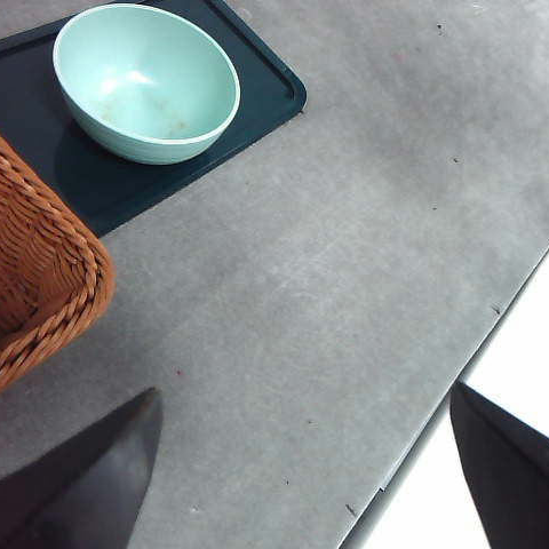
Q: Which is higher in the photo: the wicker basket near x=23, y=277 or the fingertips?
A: In the photo, the wicker basket near x=23, y=277 appears higher than the fingertips.
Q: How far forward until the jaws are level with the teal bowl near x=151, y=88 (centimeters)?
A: Still 32.9 centimeters.
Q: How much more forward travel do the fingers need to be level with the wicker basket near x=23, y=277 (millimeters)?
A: Around 182 millimeters to go.
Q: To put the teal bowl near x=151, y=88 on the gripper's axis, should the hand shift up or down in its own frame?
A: Move up.
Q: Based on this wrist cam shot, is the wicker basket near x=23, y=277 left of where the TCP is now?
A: yes
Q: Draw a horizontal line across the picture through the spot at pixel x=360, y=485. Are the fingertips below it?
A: No.
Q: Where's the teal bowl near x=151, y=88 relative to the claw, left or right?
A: Pretty sure it's left.
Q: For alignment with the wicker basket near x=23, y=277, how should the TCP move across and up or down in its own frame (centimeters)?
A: Shift 16.8 centimeters left and 3.7 centimeters down.
